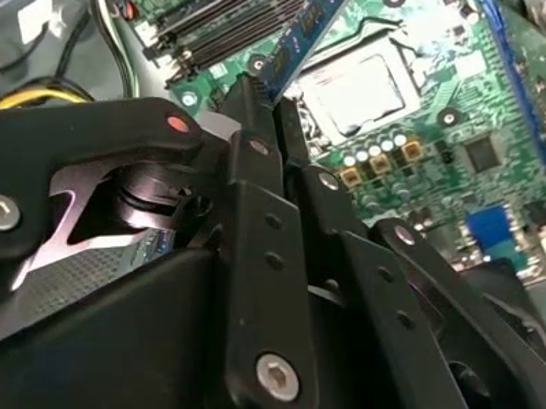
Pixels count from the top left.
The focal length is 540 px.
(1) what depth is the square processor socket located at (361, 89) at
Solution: 28.3 centimeters
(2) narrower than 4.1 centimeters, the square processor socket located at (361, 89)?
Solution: no
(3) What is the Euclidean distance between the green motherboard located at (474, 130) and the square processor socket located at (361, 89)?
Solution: 6.9 centimeters
